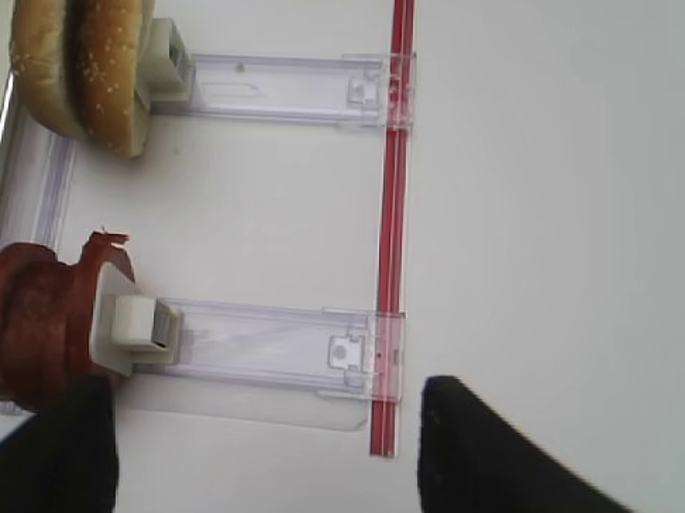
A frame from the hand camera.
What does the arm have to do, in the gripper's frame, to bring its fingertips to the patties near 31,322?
left: 0.089 m, down: 0.051 m and forward: 0.133 m
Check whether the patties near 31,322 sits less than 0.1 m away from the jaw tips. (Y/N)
N
